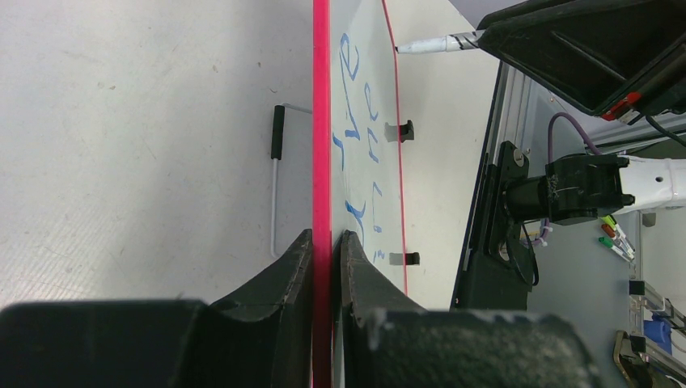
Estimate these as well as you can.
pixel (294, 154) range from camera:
35.2cm.
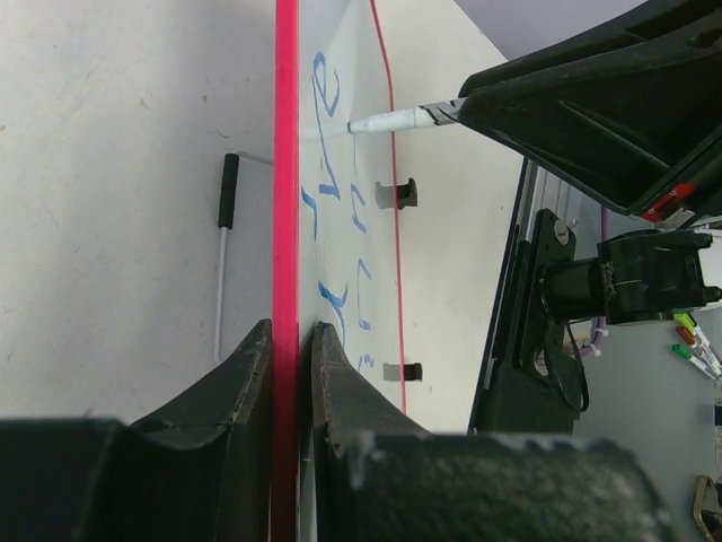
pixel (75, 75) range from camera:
28.4cm.
